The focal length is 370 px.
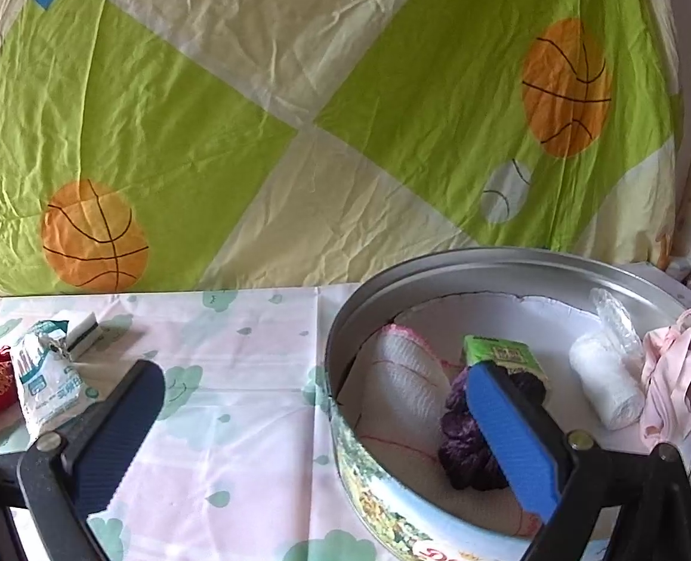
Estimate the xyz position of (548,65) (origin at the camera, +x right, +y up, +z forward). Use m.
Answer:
(0.224, 0.223, 0.296)

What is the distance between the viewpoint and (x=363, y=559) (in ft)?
0.450

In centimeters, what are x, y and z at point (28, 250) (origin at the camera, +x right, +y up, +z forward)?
(-38.4, 3.1, 32.0)

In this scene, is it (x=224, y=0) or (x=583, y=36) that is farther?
(x=583, y=36)

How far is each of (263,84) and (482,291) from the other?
271 mm

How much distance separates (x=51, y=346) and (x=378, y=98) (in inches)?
14.35

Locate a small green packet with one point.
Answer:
(500,353)

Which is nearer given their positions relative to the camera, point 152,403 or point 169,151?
point 152,403

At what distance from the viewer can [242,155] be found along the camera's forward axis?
31.4 centimetres

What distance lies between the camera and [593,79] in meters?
0.300

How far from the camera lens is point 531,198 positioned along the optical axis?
1.194ft

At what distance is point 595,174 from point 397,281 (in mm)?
297

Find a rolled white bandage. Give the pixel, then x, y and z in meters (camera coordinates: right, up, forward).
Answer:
(604, 383), at (0.170, -0.069, 0.188)

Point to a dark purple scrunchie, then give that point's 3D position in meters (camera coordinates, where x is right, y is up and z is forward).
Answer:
(461, 443), at (0.052, -0.071, 0.143)

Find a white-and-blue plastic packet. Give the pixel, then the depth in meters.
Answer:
[47, 383], 0.206 meters

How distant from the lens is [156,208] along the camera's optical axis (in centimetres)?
32.5

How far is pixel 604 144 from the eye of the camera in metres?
0.334

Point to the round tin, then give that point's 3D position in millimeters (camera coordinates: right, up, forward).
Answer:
(383, 496), at (16, -84, 124)

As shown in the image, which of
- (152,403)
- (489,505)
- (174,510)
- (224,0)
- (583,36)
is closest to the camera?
(152,403)

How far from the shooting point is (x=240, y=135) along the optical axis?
0.990ft

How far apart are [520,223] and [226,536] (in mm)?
396

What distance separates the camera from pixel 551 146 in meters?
0.337
